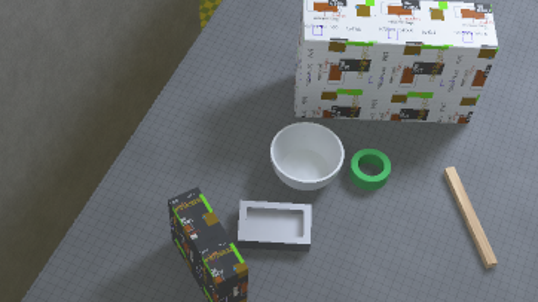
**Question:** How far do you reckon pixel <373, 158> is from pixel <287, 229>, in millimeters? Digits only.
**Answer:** 146

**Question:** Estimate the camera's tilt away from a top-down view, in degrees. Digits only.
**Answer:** 36

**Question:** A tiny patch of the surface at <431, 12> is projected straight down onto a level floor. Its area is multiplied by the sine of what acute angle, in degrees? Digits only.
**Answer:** 90

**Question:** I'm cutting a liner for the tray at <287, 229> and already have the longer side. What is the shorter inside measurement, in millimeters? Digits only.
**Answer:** 36

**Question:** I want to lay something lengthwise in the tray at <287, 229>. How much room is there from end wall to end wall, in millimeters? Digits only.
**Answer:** 65

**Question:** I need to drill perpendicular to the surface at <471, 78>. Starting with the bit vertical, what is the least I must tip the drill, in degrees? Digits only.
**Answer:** 90

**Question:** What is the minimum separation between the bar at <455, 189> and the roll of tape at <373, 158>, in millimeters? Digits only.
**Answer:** 68

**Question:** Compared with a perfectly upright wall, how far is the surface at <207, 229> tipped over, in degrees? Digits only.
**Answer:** 90

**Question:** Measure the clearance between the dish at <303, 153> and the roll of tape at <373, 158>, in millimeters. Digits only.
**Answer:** 13

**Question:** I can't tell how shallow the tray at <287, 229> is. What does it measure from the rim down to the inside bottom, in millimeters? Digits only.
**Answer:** 10

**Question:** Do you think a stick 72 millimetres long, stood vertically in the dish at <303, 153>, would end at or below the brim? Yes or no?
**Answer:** no

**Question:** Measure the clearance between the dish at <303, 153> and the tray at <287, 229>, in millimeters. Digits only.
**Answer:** 19

